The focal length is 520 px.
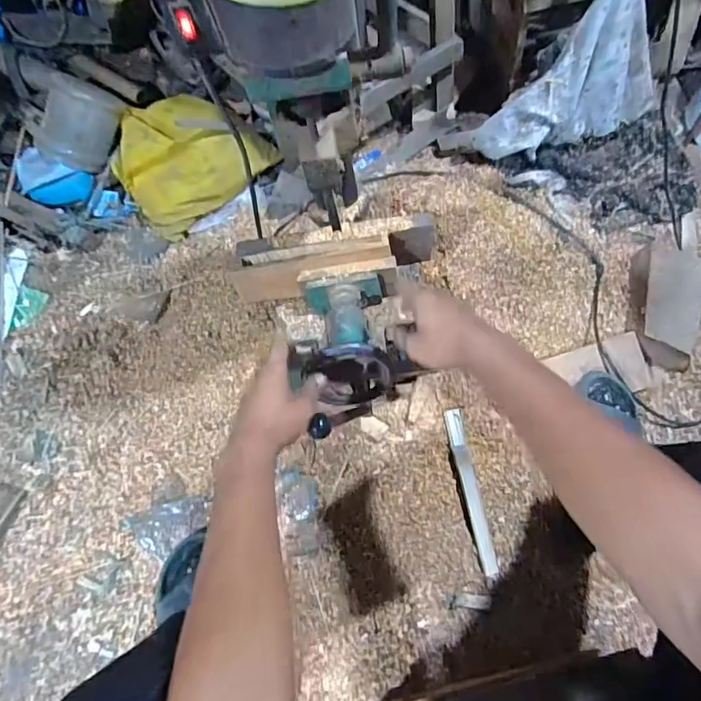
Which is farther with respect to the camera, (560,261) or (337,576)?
(560,261)

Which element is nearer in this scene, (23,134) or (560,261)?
(560,261)

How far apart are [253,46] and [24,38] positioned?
108.7 centimetres

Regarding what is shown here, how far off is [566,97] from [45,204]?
113.6 centimetres

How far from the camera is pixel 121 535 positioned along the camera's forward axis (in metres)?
0.881

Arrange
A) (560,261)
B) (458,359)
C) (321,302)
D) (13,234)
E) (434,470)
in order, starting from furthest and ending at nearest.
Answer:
(13,234) → (560,261) → (434,470) → (321,302) → (458,359)

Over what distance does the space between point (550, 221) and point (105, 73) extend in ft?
3.588

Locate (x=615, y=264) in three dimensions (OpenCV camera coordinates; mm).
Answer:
(516, -168, 959)

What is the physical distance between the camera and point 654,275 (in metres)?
0.877

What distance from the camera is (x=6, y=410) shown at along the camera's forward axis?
1037 millimetres

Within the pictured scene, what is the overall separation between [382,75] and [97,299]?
2.618 ft

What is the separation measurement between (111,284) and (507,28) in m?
1.094

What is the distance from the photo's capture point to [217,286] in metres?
1.050

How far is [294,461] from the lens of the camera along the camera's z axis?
888mm

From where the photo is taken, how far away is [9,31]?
1.194 m

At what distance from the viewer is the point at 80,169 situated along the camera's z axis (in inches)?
49.47

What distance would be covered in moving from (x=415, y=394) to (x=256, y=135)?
0.682 m

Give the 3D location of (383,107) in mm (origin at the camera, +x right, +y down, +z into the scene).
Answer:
(82, -573, 1209)

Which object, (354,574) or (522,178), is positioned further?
(522,178)

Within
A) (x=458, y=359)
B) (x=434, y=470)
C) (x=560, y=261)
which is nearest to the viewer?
(x=458, y=359)

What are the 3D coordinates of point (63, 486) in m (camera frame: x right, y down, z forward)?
(-0.471, 0.225, 0.932)

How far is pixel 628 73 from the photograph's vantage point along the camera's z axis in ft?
2.975

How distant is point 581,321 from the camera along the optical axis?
0.897m
